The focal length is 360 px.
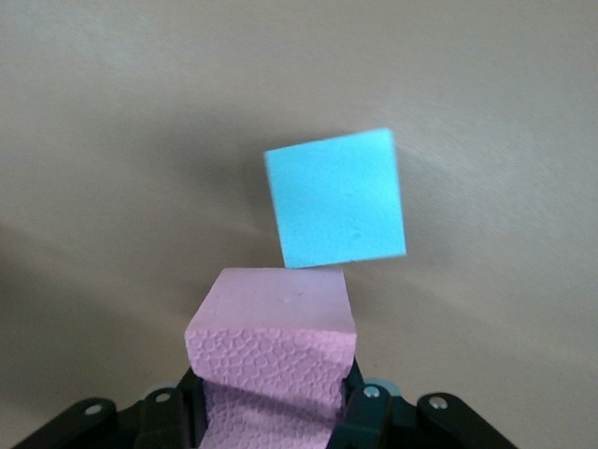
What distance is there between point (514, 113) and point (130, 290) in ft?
0.907

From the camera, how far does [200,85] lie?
229mm

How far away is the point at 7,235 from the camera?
26.8 centimetres

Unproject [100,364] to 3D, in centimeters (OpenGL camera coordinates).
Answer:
(-15.5, -10.7, -27.6)

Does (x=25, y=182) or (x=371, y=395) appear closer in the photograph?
(x=371, y=395)

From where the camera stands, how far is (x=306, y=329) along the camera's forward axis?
11.8cm

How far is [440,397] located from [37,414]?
334 millimetres

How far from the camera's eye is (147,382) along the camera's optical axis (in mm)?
273

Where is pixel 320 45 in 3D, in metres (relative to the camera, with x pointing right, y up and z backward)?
(0.011, 0.108, -0.215)

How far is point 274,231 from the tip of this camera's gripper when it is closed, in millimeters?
94

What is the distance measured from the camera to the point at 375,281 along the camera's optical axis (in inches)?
9.24

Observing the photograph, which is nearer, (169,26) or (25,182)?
(169,26)

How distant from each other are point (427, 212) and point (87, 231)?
0.769 feet

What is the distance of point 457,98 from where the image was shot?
0.688ft

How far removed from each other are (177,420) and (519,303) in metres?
0.213

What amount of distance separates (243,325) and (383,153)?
0.095 metres

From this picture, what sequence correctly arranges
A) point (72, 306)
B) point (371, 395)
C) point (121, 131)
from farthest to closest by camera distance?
1. point (72, 306)
2. point (121, 131)
3. point (371, 395)

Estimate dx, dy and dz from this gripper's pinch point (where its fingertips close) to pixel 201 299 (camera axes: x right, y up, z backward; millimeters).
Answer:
(-59, 8, -90)

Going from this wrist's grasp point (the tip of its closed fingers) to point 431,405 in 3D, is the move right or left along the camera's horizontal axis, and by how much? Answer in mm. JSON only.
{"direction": "right", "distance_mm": 49}

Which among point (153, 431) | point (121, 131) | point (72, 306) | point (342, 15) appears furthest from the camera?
point (72, 306)

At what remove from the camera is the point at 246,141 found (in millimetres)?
231

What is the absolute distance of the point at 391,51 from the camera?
21.0cm

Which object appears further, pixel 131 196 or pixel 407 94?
pixel 131 196

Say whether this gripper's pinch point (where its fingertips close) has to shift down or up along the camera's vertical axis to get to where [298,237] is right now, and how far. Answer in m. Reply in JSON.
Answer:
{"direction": "up", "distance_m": 0.054}

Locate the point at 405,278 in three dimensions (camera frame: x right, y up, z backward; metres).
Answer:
(0.067, -0.034, -0.232)

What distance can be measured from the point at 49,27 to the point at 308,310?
0.255 meters

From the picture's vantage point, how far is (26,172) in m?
0.257
